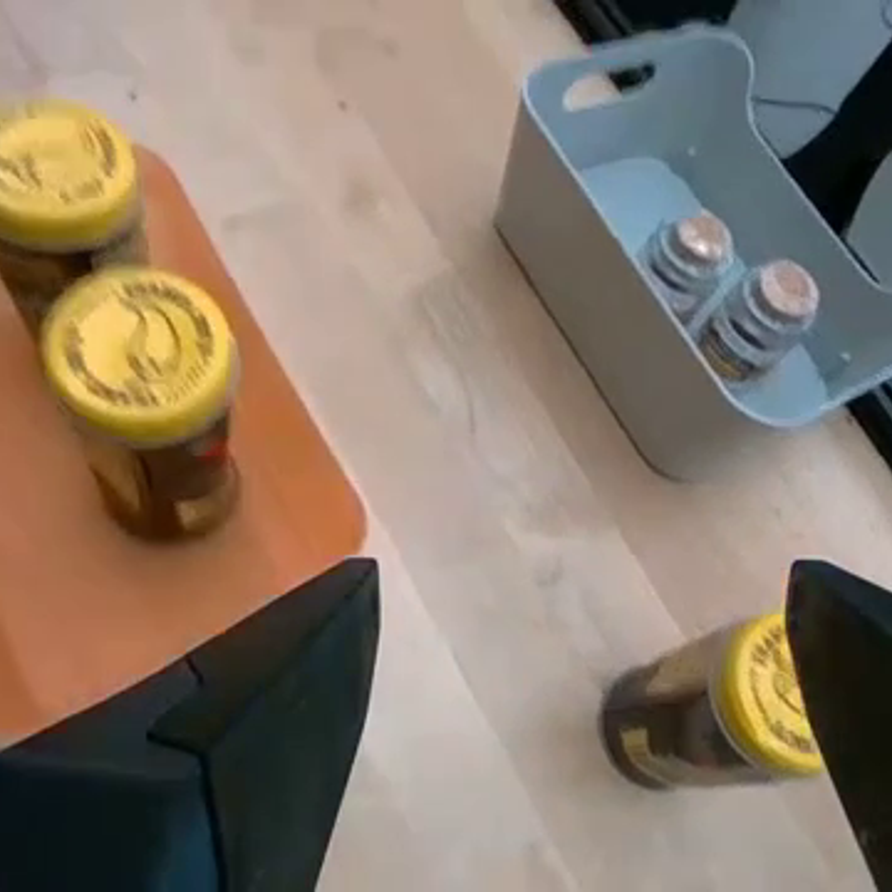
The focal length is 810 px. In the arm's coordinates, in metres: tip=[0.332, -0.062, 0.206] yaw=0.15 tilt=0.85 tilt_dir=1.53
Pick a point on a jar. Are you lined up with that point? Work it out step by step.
Jar: at (137, 343)
Where the gripper would land, going straight down: (418, 756)
Gap right in the picture ≈ -0.093 m
Gap up in the picture ≈ 0.091 m
Picture right, in the arm's axes = (cos(yaw), sin(yaw)) = (cos(0.15), sin(0.15)) = (0.989, 0.149)
Picture up, in the arm's axes = (-sin(yaw), cos(yaw)) = (-0.149, 0.989)
Move = gap right * picture right + gap up * picture up = -0.093 * (0.989, 0.149) + 0.091 * (-0.149, 0.989) = (-0.106, 0.076) m
New position = tip + move = (0.332, -0.062) + (-0.106, 0.076) = (0.226, 0.014) m
Distance to move = sqrt((-0.106)^2 + 0.076^2) = 0.130 m
Lined up (within 0.02 m)? 0.130 >= 0.02, so no
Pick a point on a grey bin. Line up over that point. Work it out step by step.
Grey bin: at (620, 164)
Where the gripper would land, going straight down: (418, 756)
Gap right in the picture ≈ 0.097 m
Gap up in the picture ≈ 0.313 m
Picture right, in the arm's axes = (cos(yaw), sin(yaw)) = (cos(0.15), sin(0.15)) = (0.989, 0.149)
Picture up, in the arm's axes = (-sin(yaw), cos(yaw)) = (-0.149, 0.989)
Move = gap right * picture right + gap up * picture up = 0.097 * (0.989, 0.149) + 0.313 * (-0.149, 0.989) = (0.049, 0.324) m
New position = tip + move = (0.332, -0.062) + (0.049, 0.324) = (0.381, 0.262) m
Distance to move = sqrt(0.049^2 + 0.324^2) = 0.328 m
Already lined up (within 0.02 m)? 0.328 >= 0.02, so no
